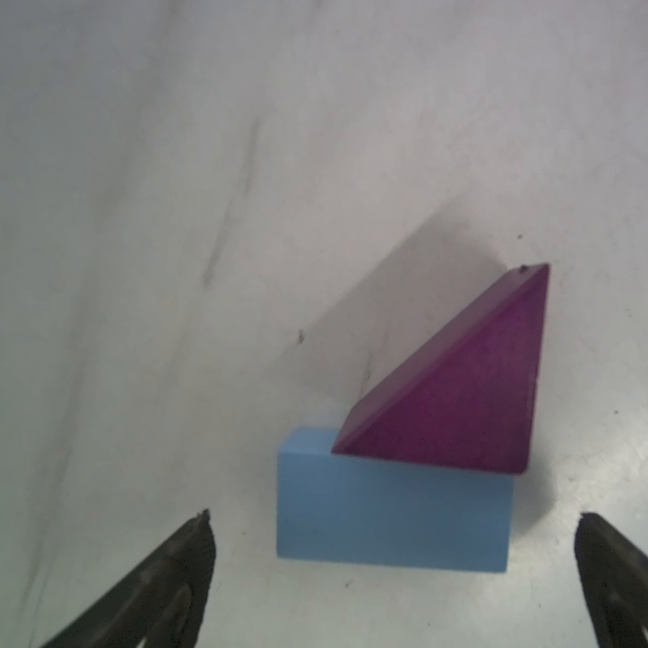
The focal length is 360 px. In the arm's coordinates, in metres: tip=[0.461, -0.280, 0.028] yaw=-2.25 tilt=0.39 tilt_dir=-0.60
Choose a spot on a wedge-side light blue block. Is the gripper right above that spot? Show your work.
Wedge-side light blue block: pixel (354, 527)
Going straight down, the gripper lands at: (378, 528)
Gap right in the image: about -0.006 m
Gap up in the image: about 0.004 m
Image right, in the arm's axes = (cos(yaw), sin(yaw)) = (cos(-2.25), sin(-2.25)) = (-0.628, -0.778)
Image up, in the arm's axes = (-sin(yaw), cos(yaw)) = (0.778, -0.628)
Move = gap right * image right + gap up * image up = -0.006 * (-0.628, -0.778) + 0.004 * (0.778, -0.628) = (0.007, 0.002) m
Goal = tip + move = (0.461, -0.280) + (0.007, 0.002) = (0.468, -0.278) m
Distance to move = sqrt(0.007^2 + 0.002^2) = 0.007 m
Lined up (within 0.02 m)? 0.007 < 0.02, so yes
